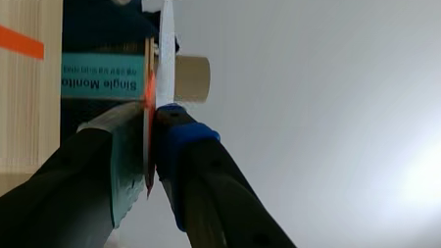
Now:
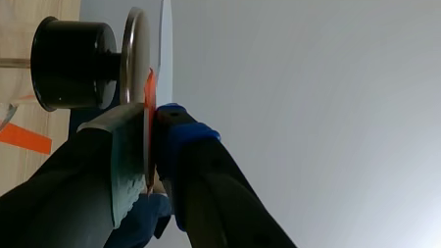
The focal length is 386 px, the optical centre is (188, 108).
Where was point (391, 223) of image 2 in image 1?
[388, 131]
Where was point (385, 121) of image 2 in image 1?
[395, 27]
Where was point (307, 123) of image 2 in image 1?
[313, 28]
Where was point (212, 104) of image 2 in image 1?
[214, 8]
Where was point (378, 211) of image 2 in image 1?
[377, 119]
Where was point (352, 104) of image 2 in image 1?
[362, 9]
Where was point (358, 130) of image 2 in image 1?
[365, 37]
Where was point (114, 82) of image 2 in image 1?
out of view
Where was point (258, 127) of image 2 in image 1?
[261, 33]
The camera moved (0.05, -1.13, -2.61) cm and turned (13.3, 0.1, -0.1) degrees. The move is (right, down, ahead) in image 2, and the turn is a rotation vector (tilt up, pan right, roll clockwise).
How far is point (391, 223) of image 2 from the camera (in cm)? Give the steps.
Match in image 1: (388, 131)
Lens distortion: small
Without the rotation = (388, 131) rotated by (-13.3, -0.1, 0.1) degrees = (395, 224)
Shift in x = 395 - 391 = 4 px, too small to triangulate
Depth by eye ≈ 127.9 cm
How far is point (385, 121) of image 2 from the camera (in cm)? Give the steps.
Match in image 1: (395, 27)
Lens distortion: small
Without the rotation = (395, 27) rotated by (-13.3, -0.1, 0.1) degrees = (390, 118)
Shift in x = 390 - 385 = 5 px, too small to triangulate
Depth by eye ≈ 105.1 cm
